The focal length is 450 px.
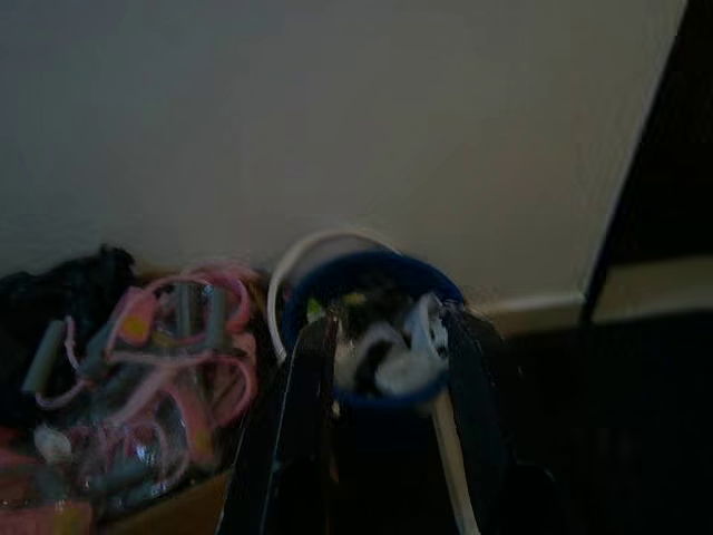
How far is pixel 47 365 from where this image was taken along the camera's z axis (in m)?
0.68

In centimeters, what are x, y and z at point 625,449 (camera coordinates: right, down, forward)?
(50.9, 35.9, 86.7)

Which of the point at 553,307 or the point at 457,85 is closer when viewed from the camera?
the point at 457,85

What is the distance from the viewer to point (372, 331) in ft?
2.58

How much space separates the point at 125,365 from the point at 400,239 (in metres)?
0.51

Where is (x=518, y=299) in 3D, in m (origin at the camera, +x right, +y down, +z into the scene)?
(0.359, 0.085, 1.023)

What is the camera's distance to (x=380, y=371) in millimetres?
730

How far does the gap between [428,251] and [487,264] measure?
0.443ft

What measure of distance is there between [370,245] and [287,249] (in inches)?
6.15

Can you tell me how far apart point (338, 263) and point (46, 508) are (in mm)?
538

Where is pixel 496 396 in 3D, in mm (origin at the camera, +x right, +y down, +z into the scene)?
(23, 22, 75)

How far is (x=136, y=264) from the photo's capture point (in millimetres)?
849

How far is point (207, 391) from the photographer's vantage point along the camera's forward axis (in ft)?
2.17

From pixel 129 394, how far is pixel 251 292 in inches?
9.13

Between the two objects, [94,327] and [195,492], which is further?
[94,327]

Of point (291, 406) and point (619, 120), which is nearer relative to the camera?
point (291, 406)

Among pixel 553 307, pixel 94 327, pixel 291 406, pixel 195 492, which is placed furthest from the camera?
pixel 553 307

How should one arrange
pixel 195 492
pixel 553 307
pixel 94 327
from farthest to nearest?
pixel 553 307
pixel 94 327
pixel 195 492

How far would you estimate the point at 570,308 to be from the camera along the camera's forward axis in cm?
104.2

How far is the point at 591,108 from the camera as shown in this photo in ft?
2.32

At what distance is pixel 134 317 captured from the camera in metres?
0.65

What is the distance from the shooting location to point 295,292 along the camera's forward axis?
799 millimetres

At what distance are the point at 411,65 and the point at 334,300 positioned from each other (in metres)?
0.41
